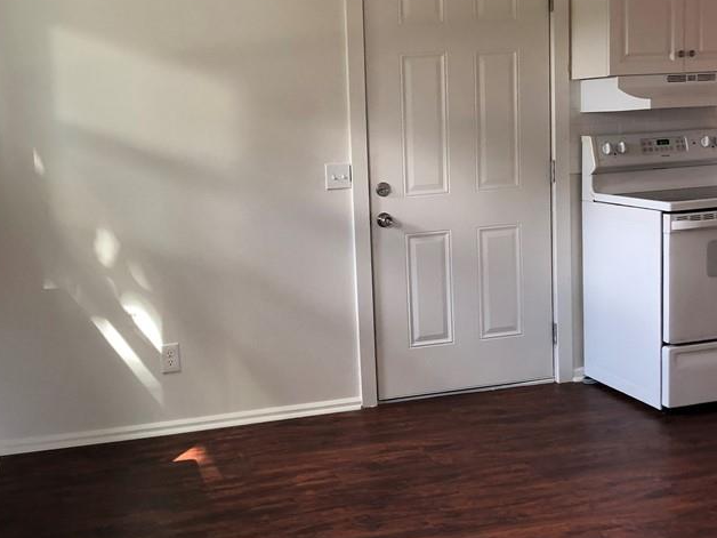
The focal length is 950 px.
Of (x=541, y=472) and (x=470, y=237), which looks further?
(x=470, y=237)

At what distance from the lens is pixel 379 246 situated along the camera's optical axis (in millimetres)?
4176

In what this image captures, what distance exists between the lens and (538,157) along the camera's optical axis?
4352 mm

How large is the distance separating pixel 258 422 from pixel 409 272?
93cm

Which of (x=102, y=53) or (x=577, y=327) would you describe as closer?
(x=102, y=53)

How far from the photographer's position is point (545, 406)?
4.20 meters

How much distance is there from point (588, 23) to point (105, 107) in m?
2.08

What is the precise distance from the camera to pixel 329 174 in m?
4.04

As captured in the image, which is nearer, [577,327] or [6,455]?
[6,455]

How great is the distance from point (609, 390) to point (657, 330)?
52cm

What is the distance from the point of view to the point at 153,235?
3.85 meters

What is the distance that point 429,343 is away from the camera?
431 centimetres

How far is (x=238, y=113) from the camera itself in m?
3.87

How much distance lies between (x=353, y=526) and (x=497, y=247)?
5.63 feet

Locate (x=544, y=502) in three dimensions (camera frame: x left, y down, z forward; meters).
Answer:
(-0.62, 0.78, 3.21)

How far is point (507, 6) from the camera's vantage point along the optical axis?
419cm

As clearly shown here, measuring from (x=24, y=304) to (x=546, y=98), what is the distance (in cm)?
243

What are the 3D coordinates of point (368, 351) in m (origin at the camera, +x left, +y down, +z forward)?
(-0.04, 0.36, 4.19)

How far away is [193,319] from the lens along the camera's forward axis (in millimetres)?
3948

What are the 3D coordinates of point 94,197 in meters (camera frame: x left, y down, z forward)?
(1.06, -0.29, 3.76)

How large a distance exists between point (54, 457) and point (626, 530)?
7.09 ft
